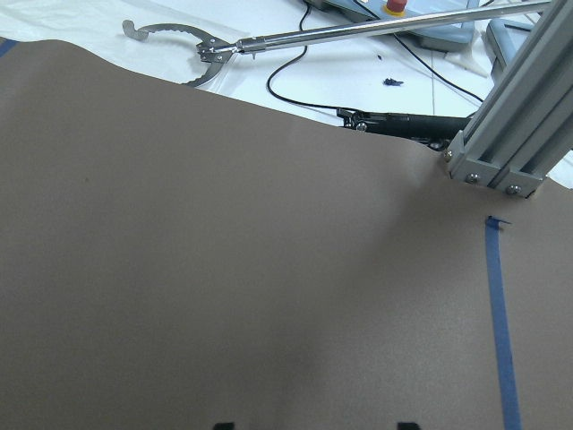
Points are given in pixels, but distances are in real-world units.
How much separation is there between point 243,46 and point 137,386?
0.430 m

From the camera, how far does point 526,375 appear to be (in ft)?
0.789

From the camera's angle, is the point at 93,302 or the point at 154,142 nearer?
the point at 93,302

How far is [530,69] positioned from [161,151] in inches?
9.57

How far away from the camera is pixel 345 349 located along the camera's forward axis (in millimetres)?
231

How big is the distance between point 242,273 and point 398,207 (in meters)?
0.126

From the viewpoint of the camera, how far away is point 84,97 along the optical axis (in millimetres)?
314

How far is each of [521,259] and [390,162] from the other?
0.380 feet

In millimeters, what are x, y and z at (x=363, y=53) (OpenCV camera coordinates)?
(113, -241, 611)

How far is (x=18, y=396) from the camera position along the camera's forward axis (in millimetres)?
192

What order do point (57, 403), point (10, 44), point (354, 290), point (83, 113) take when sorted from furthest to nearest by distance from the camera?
point (10, 44), point (83, 113), point (354, 290), point (57, 403)

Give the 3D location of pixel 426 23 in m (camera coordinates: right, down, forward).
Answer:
(0.188, -0.261, 0.559)

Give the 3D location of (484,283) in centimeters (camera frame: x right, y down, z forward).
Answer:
(13.0, 4.3, 27.4)

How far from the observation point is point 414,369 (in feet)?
0.759

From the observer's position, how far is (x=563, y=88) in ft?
0.826

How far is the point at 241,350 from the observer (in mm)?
221

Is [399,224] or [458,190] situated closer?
[399,224]

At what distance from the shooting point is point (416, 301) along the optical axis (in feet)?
0.845

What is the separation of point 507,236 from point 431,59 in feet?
1.382

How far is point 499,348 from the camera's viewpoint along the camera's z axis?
24.8 cm

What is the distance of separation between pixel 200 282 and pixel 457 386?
0.507 feet

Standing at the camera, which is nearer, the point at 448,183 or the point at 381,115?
the point at 448,183

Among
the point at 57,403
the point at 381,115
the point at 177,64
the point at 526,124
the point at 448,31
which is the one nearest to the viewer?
the point at 57,403
